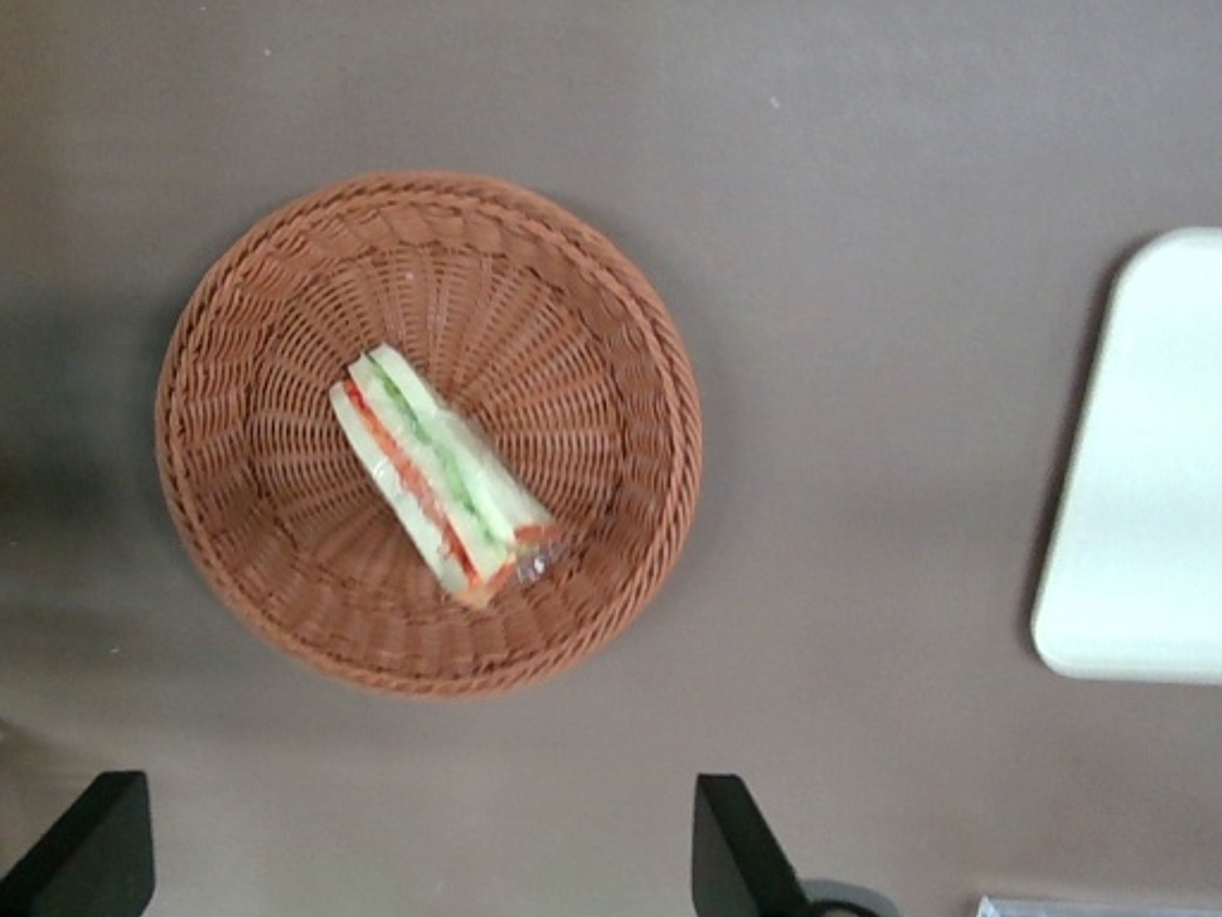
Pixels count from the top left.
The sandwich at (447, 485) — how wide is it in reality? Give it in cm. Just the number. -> 5.7
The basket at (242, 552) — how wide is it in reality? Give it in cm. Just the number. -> 29.0
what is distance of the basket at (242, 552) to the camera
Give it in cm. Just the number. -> 53.8
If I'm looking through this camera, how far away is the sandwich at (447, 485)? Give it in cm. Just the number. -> 45.5
